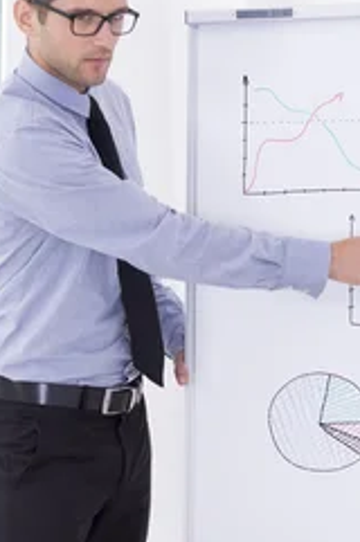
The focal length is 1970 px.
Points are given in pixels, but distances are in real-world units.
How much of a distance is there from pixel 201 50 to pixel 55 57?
27cm

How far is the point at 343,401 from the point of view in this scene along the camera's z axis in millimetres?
3369

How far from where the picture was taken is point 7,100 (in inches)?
131

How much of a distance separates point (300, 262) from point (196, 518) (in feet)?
1.69

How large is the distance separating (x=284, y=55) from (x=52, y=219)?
0.51 metres

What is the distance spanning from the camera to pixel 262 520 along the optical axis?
3400 mm

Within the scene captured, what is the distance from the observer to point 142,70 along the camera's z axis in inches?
194

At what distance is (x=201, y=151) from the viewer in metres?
3.42

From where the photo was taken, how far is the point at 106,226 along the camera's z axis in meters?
3.22

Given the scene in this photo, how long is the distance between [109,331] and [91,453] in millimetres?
210

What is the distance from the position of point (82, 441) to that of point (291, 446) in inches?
14.3

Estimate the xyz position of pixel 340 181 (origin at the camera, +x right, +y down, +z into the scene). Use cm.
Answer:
(27, -15, 335)

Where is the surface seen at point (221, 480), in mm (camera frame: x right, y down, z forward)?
(73, 366, 3425)

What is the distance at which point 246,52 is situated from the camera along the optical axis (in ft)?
11.2

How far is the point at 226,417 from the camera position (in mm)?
3426

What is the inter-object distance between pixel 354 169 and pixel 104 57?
18.2 inches

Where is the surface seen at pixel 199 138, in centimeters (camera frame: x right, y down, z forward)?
(3, -23, 342)

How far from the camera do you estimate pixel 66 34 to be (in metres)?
3.28
